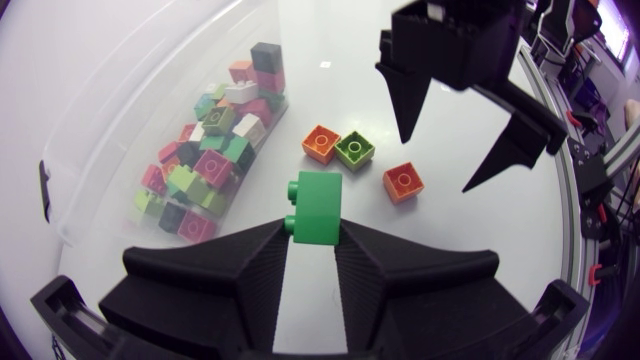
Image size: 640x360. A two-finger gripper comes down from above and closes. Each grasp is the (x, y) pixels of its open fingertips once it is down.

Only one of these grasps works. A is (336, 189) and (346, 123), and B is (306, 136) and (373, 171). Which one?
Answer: A

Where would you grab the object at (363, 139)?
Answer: [[330, 175], [346, 130]]

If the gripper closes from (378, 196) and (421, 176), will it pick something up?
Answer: Yes

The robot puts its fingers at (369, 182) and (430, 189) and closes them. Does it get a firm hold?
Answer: Yes

